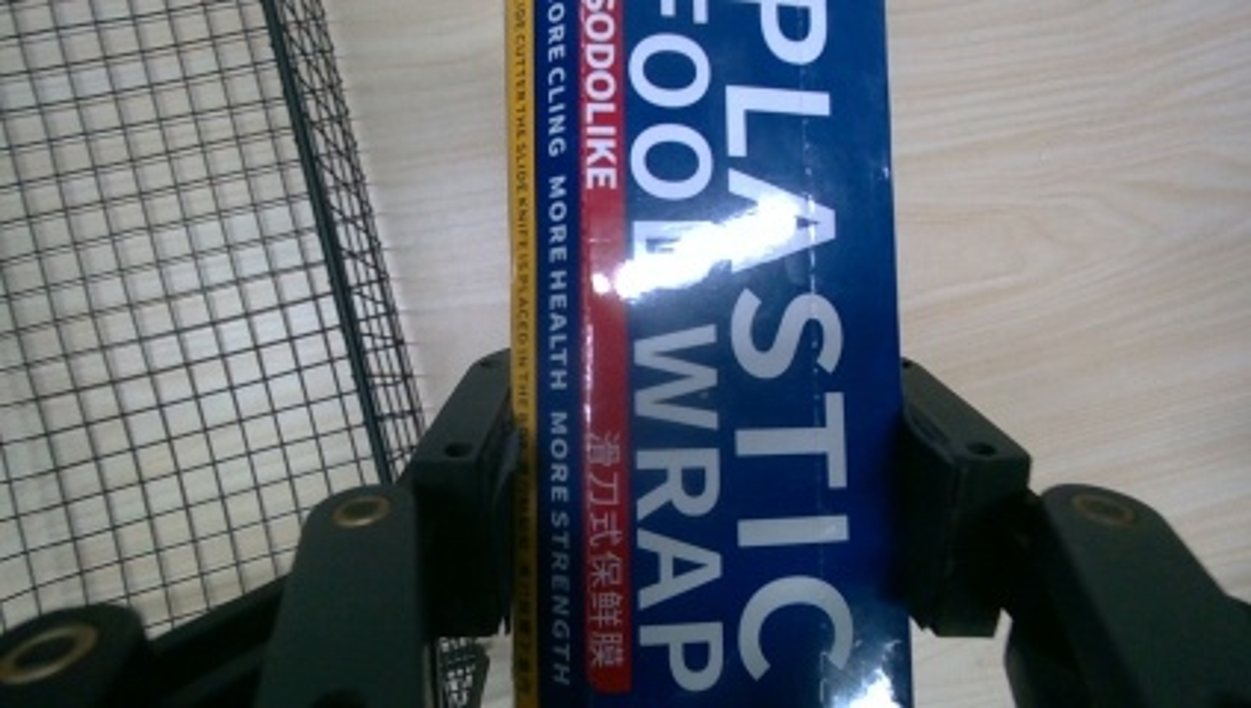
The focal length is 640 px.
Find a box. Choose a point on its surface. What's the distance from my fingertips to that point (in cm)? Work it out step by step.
Where the fingertips would meet: pixel (680, 396), depth ≈ 11.4 cm
Box: pixel (706, 317), depth ≈ 8.2 cm
Forward = object depth − fingertip depth = 8.2 − 11.4 = -3.2 cm
Right of the fingertips ≈ 0.1 cm
Down from the fingertips ≈ -1.2 cm
Straight-line distance = √(forward² + right² + down²) = √((-3.2)² + 0.1² + (-1.2)²) = 3.4 cm
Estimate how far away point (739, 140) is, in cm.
8.4
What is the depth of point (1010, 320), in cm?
28.0
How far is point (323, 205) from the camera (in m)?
0.171
